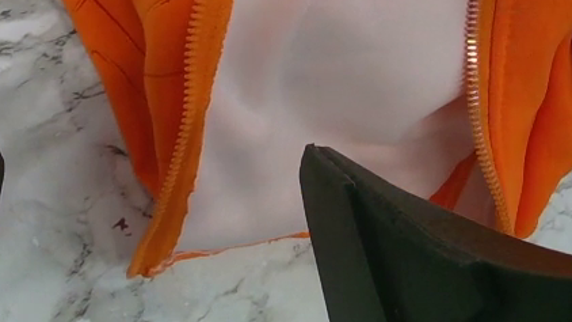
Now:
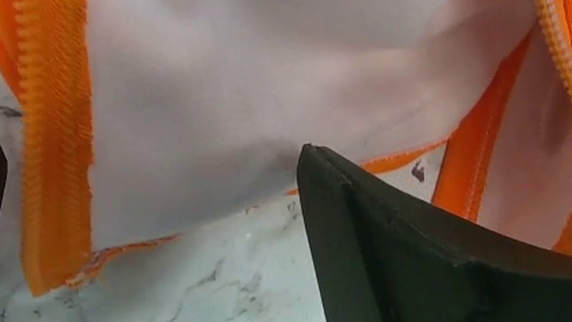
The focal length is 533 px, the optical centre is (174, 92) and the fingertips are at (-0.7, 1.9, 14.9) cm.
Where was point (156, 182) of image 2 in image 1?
[222, 210]
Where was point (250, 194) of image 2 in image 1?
[274, 229]
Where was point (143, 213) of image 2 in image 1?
[209, 230]
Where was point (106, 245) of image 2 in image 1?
[181, 248]
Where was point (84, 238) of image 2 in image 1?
[173, 240]
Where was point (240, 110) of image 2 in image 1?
[279, 172]
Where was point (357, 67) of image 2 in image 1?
[358, 154]
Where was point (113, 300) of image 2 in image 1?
[164, 295]
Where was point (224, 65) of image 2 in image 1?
[275, 141]
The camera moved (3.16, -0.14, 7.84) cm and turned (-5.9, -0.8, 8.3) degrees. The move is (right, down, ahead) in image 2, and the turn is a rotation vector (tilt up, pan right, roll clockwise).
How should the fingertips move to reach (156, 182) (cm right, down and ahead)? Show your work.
In image 1: (222, 210)
Lens distortion: small
Corrected for the turn = (222, 210) rotated by (5.9, 0.8, -8.3) degrees = (241, 145)
Parallax in x = 241 - 156 = 85 px
Pixels from centre = 241 - 174 = 67 px
Depth = (focal length * move right - pixels from centre * move ahead) / parallax = (533 * 3.16 - 67 * 7.84) / 85 = (1684.28 - 525.28) / 85 = 1159 / 85 = 13.6 cm
Right of the camera = (x - centre x) * depth / focal length = (156 - 174) * 13.6 / 533 = -0.5 cm
Down from the camera = (y - centre y) * depth / focal length = (182 - 92) * 13.6 / 533 = 2.3 cm
From the fingertips = (right, down, depth) - fingertips = (-0.5, 2.3, 13.6) - (-0.7, 1.9, 14.9) = (0.2, 0.4, -1.3) cm
Is that point where the fingertips would close? yes
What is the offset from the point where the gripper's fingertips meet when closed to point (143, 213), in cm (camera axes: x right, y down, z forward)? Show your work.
In image 1: (209, 230)
Lens distortion: small
Corrected for the turn = (209, 230) rotated by (5.9, 0.8, -8.3) degrees = (231, 166)
Parallax in x = 231 - 143 = 88 px
Pixels from centre = 231 - 174 = 57 px
Depth = (focal length * move right - pixels from centre * move ahead) / parallax = (533 * 3.16 - 57 * 7.84) / 88 = (1684.28 - 446.88) / 88 = 1237.4 / 88 = 14.1 cm
Right of the camera = (x - centre x) * depth / focal length = (143 - 174) * 14.1 / 533 = -0.8 cm
Down from the camera = (y - centre y) * depth / focal length = (213 - 92) * 14.1 / 533 = 3.2 cm
From the fingertips = (right, down, depth) - fingertips = (-0.8, 3.2, 14.1) - (-0.7, 1.9, 14.9) = (-0.1, 1.3, -0.8) cm
Is that point where the fingertips would close? yes
